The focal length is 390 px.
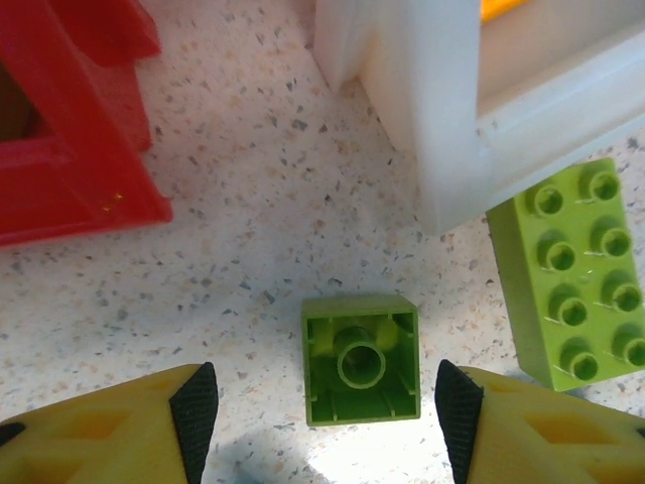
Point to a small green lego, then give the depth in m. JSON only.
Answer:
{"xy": [360, 360], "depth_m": 0.116}

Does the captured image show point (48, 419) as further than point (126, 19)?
No

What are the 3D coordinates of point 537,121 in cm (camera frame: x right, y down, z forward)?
(4.7, -2.6, 8.5)

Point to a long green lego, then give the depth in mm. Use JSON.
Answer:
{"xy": [572, 270], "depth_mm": 112}

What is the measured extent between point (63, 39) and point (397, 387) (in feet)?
0.362

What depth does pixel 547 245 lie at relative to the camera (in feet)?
0.360

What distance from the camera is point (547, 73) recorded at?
87 mm

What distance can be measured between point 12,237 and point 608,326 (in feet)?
0.527

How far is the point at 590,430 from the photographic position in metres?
0.063

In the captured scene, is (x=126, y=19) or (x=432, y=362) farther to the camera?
(x=432, y=362)

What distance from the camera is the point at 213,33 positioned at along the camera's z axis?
0.123m

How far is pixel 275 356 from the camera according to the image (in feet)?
0.422

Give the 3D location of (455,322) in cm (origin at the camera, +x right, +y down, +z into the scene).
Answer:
(4.4, 2.7, 13.0)

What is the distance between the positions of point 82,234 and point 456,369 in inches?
3.70

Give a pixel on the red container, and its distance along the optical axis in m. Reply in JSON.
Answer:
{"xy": [71, 151], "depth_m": 0.077}

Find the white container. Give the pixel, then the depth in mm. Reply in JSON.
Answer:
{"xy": [454, 91], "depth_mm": 66}

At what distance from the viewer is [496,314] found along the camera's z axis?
0.430 feet

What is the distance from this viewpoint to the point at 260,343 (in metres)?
0.128

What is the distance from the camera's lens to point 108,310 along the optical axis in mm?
126

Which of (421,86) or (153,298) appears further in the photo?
(153,298)

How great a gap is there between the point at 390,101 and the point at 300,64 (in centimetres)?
3.4
